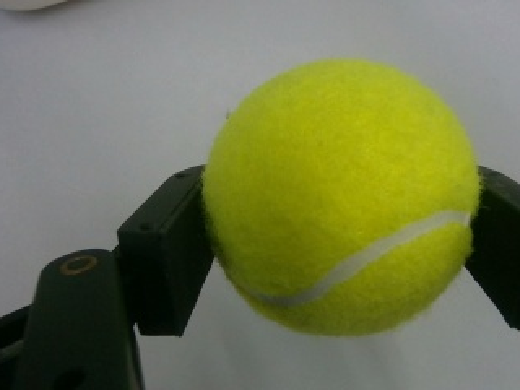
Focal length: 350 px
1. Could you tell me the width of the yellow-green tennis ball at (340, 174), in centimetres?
about 6.5 centimeters
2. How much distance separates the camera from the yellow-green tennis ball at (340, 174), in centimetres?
about 6.8 centimeters
